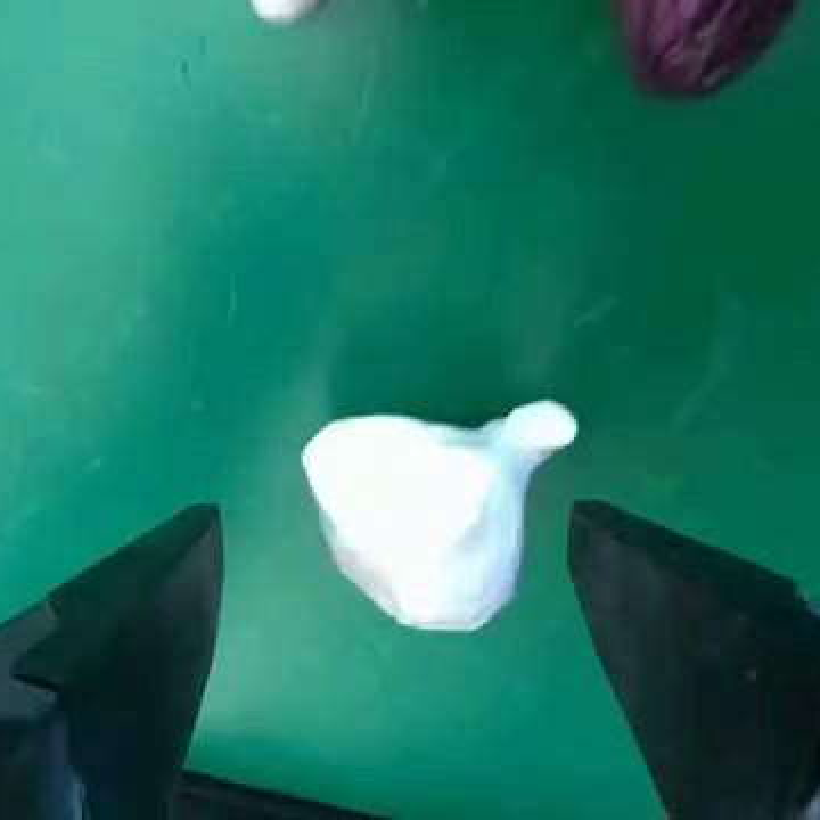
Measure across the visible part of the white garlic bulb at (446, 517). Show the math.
Actual size ≈ 3.0 cm
Opposite edges: (438, 425), (456, 629)
Size in pixels = √((456 - 438)² + (629 - 425)²) = 205 px
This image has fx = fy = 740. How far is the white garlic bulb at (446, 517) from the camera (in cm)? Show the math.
Depth = focal length · actual size / size in pixels = 740 · 3.0 / 205 = 10.8 cm
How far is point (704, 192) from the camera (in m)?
0.093
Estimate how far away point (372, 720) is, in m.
0.170
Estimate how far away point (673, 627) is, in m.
0.079
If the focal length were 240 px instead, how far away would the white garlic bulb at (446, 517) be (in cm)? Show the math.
Depth = focal length · actual size / size in pixels = 240 · 3.0 / 205 = 3.5 cm
